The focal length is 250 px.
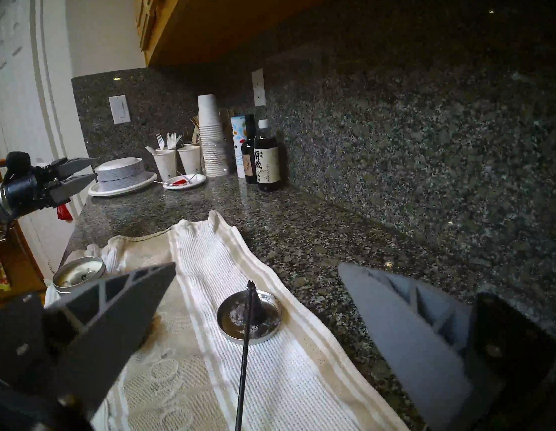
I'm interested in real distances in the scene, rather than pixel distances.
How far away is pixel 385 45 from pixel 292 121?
0.316 m

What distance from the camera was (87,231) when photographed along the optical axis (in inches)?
21.74

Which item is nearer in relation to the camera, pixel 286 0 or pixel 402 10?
pixel 402 10

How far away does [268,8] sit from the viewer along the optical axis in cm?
48.1

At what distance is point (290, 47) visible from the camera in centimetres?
55.5

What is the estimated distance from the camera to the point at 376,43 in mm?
379

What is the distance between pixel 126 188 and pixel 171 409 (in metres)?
0.753

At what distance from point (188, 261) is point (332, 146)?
0.394 metres

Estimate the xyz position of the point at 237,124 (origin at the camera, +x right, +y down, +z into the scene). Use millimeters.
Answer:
(-133, -304, 787)

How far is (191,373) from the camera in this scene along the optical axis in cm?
23.6

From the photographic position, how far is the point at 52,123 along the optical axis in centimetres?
86.5

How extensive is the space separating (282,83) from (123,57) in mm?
731

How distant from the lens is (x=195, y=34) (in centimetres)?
58.2

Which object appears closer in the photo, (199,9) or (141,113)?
(199,9)

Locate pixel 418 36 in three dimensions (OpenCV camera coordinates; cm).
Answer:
(21.7, -26.6, 31.7)

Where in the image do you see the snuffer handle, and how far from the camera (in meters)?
(242,375), 0.229 meters

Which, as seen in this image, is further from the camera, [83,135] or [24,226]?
[24,226]

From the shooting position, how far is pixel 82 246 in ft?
1.602
